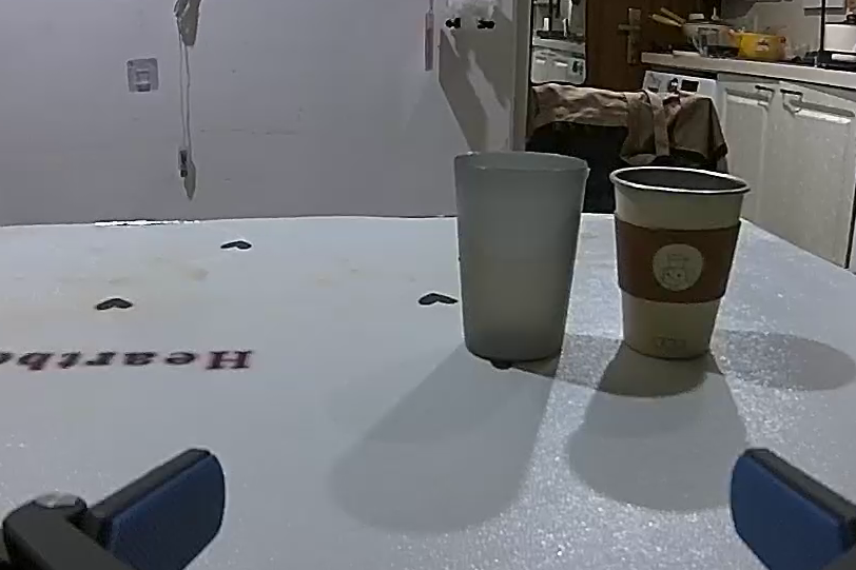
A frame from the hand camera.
<question>How wide is the paper coffee cup at column 675, row 217, so I know how far to open the claw? In centimeters, please.</question>
<answer>6.8 centimetres</answer>
<question>Estimate the camera's range to the paper coffee cup at column 675, row 217. In centimeters, please.</question>
<answer>43.0 centimetres</answer>
